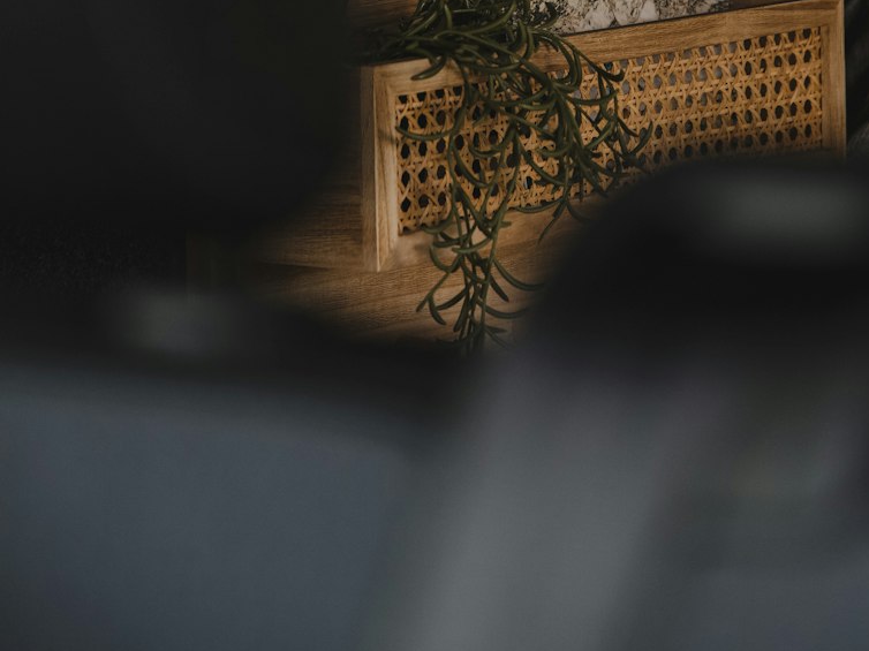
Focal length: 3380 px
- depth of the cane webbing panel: 2.6 m
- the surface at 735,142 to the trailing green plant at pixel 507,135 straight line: 0.3 m
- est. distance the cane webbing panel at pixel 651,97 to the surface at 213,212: 0.4 m
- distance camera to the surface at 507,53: 2.4 m
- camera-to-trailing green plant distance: 2.4 m
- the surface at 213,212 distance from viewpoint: 2.4 m
